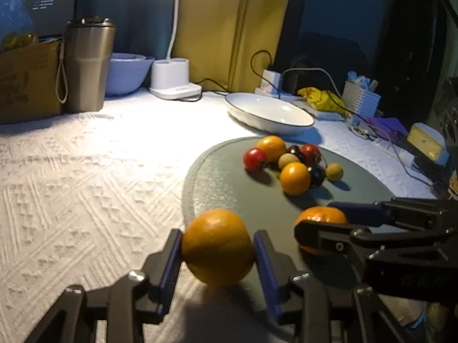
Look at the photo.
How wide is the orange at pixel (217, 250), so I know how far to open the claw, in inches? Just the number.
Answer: 1.4
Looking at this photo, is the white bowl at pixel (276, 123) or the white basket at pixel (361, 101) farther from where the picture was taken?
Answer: white basket
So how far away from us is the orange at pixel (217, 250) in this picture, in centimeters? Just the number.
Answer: 9.8
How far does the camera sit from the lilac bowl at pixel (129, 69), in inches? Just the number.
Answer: 13.6
